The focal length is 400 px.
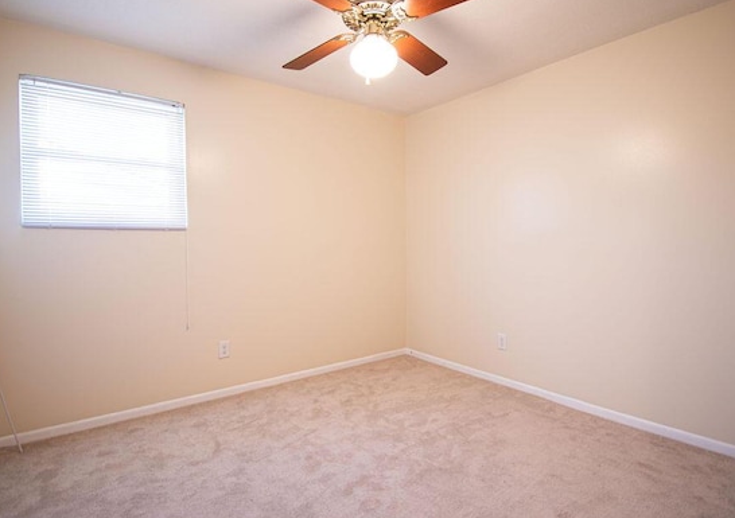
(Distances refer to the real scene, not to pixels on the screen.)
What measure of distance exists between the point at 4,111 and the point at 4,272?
93 cm

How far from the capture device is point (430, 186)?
156 inches

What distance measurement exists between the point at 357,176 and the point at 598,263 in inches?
83.8

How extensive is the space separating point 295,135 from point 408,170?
51.6 inches

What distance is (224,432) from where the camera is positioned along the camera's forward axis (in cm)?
249

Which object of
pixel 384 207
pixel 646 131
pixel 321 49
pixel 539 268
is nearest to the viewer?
pixel 321 49

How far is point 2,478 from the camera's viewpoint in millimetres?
1956

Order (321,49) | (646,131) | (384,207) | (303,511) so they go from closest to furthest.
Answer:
1. (303,511)
2. (321,49)
3. (646,131)
4. (384,207)

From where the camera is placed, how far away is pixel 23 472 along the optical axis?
2011 millimetres

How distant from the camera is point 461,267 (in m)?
3.72

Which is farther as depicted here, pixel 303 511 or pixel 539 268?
pixel 539 268

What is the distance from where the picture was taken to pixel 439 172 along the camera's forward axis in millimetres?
3867

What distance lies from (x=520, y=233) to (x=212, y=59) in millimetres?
2657

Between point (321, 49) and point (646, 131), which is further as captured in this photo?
point (646, 131)

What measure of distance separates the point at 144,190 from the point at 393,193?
231cm

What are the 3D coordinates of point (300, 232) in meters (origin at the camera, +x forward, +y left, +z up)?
(3.47, 0.58, 0.24)

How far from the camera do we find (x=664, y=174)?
2.49 meters

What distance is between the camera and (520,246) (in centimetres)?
326

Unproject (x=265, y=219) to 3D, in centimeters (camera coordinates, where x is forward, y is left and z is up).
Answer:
(327, 84, 32)

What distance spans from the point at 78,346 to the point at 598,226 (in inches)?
137

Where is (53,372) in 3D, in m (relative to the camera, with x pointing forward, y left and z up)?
(2.40, 1.92, -0.69)

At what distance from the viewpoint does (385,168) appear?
4.07 meters
